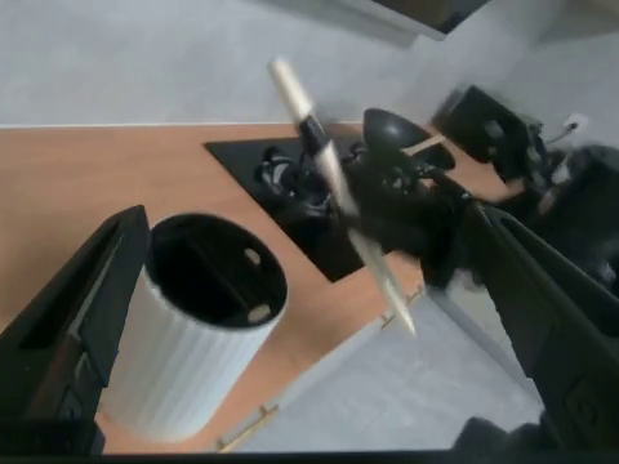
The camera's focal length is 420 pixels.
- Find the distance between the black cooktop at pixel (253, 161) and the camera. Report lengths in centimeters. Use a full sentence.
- Relative to the camera, the black cooktop at pixel (253, 161) sits at a depth of 91.4 centimeters.
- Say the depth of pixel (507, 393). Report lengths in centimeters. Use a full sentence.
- Pixel (507, 393) has a depth from the camera of 220.6 centimeters.
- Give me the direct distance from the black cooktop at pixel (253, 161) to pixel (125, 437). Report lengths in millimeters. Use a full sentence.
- Measured point to point, the black cooktop at pixel (253, 161) and pixel (125, 437) are 638 millimeters apart.
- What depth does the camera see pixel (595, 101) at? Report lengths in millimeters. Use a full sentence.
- In camera coordinates, pixel (595, 101) has a depth of 2123 millimeters.
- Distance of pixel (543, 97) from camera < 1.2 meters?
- No
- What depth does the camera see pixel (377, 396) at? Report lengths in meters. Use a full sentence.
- The camera sees pixel (377, 396) at a depth of 1.698 meters.
